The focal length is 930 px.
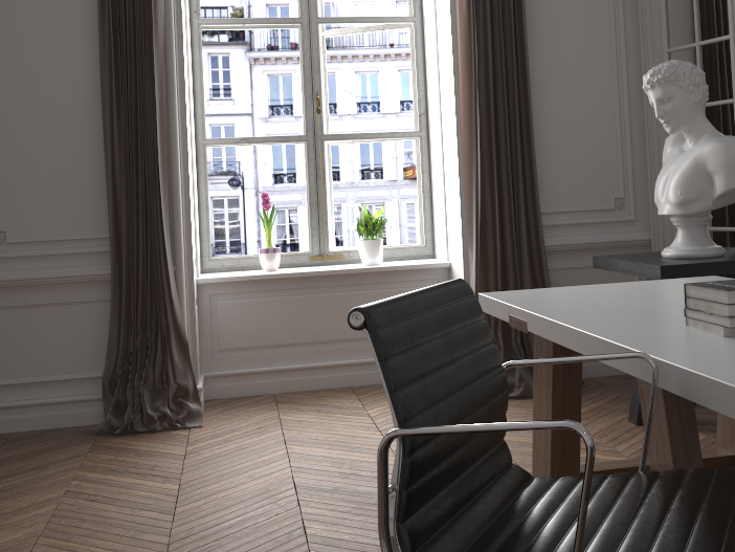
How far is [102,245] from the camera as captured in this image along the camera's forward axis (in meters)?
4.94

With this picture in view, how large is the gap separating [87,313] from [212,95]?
3881mm

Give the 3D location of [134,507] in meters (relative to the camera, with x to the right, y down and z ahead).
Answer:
(-0.86, 0.84, 3.59)

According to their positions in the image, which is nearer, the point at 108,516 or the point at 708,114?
the point at 108,516

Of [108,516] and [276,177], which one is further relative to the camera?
[276,177]

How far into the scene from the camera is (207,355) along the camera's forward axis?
5415 mm

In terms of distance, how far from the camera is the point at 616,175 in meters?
5.32

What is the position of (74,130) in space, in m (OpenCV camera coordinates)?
(-1.53, -0.76, 4.88)

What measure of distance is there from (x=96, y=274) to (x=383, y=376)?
12.1 feet

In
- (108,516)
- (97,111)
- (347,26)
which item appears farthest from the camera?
(347,26)

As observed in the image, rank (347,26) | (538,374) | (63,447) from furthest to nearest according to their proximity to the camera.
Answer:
(347,26)
(63,447)
(538,374)

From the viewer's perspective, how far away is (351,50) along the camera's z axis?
855cm

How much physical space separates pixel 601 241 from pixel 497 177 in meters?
0.73

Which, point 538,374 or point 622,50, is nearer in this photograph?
point 538,374

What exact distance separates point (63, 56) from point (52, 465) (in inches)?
81.3

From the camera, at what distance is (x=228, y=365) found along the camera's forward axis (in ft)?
17.8

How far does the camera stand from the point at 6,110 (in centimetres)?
482

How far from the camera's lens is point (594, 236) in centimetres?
531

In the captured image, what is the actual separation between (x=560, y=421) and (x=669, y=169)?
3164 mm

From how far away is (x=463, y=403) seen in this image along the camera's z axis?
171cm

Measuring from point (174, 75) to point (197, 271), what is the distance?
45.0 inches

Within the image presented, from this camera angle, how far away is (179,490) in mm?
3759

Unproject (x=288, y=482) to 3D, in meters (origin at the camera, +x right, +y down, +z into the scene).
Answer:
(-0.31, 0.80, 3.77)
